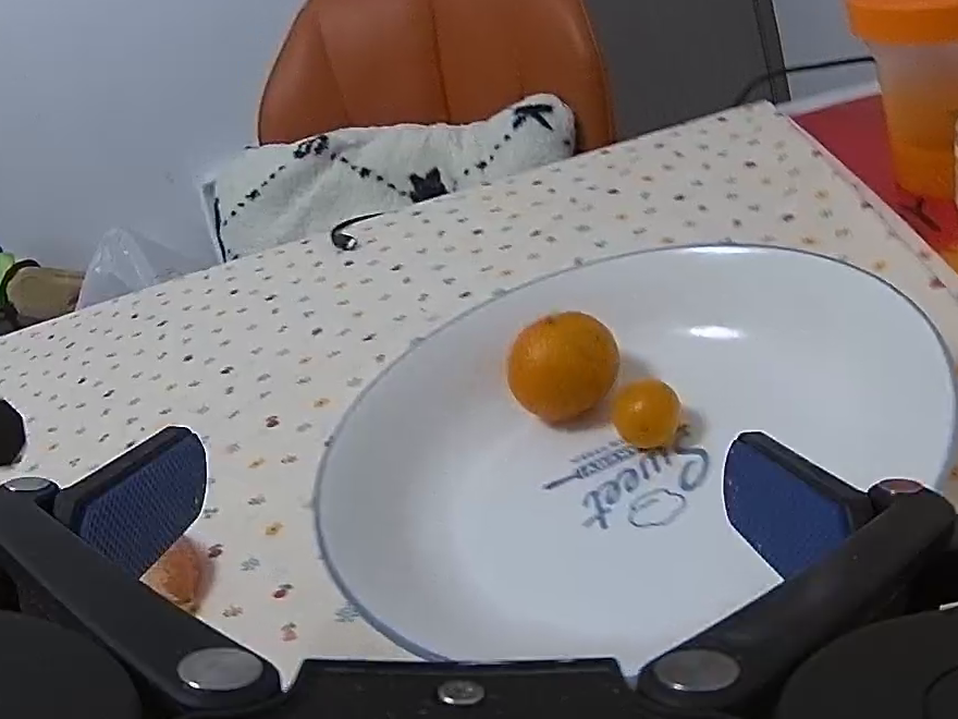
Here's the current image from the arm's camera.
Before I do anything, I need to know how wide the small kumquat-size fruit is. About 2.4 cm, judging by the image.
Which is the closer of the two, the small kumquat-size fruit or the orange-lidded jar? Pretty sure it's the small kumquat-size fruit.
